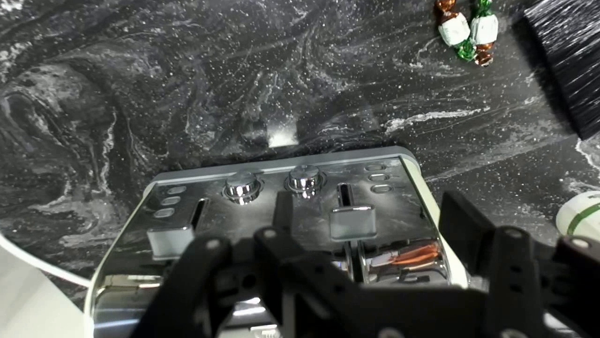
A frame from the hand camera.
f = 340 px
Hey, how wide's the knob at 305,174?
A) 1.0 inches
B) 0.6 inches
A
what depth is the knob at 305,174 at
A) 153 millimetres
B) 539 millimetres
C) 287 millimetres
C
